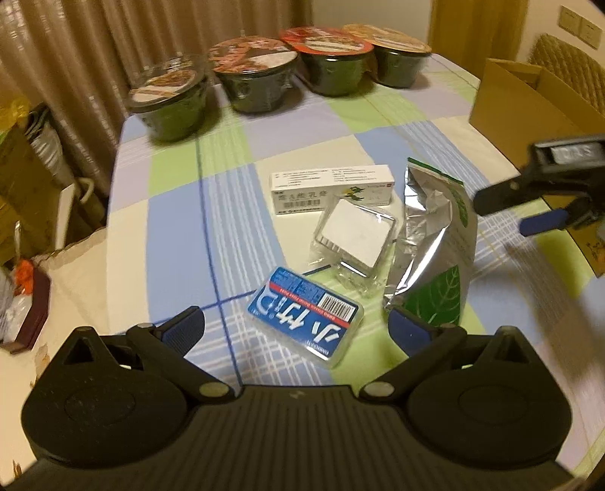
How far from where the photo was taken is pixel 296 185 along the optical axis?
0.272 metres

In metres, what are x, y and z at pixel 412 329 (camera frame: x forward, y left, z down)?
(0.105, -0.046, 0.034)

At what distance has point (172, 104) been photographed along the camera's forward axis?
0.327 m

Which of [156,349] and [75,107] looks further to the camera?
[75,107]

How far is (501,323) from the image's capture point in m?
0.212

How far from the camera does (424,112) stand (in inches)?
15.96

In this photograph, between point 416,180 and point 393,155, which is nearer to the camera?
point 416,180

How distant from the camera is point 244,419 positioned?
5.0 cm

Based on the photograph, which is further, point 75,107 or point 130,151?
point 75,107

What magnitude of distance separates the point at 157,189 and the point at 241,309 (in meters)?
0.216

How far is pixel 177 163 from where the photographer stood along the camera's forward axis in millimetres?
369

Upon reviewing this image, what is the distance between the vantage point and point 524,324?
206 millimetres

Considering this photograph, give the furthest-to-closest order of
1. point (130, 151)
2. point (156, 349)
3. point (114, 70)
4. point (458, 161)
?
1. point (114, 70)
2. point (130, 151)
3. point (458, 161)
4. point (156, 349)

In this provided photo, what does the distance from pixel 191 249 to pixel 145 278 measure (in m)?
0.062

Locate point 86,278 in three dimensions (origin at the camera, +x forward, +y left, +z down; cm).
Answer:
(59.6, 56.5, 8.8)

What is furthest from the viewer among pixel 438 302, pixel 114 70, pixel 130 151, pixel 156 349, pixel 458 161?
pixel 114 70

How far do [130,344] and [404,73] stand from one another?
539 millimetres

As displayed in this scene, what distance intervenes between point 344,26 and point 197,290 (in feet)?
1.892

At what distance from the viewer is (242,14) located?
1070 mm

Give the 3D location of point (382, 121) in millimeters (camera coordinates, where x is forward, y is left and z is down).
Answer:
(390, -129, -191)

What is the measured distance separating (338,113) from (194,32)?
4.070 feet

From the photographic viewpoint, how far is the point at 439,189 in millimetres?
232

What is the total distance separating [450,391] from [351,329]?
5.98 inches
